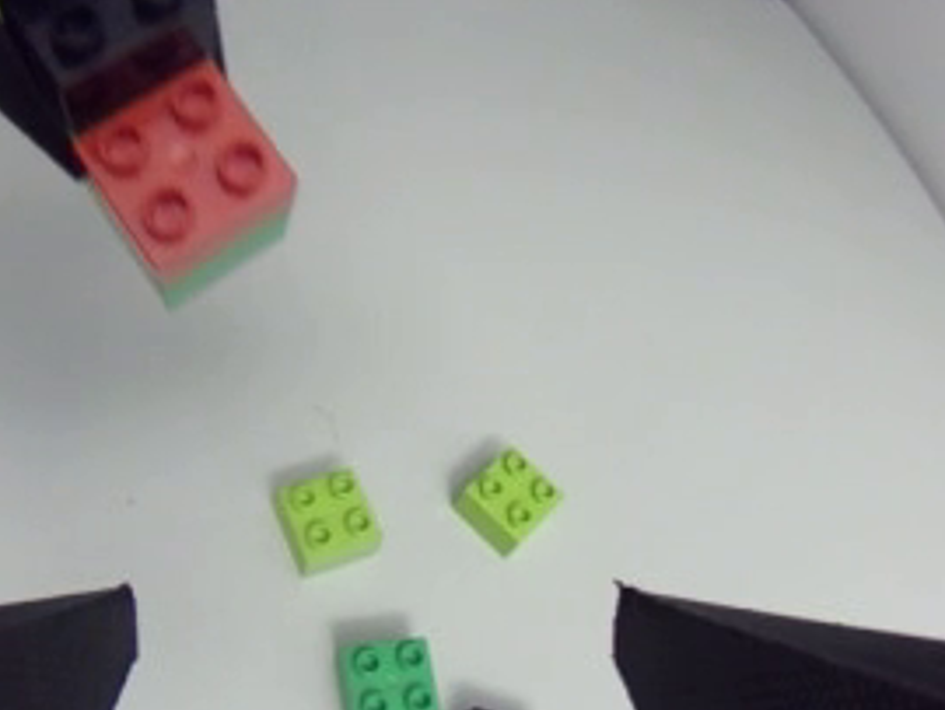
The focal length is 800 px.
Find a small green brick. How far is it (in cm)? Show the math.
Location: (390, 694)
Edge pixels: (340, 692), (430, 677)
Span in pixels = √((430 − 340)² + (692 − 677)²) = 91 px
True span ≈ 3.2 cm
Depth = focal length × true span / span in pixels = 800 × 3.2 / 91 = 28.1 cm
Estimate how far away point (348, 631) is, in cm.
29.5
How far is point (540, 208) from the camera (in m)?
0.44
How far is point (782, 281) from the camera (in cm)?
45.2
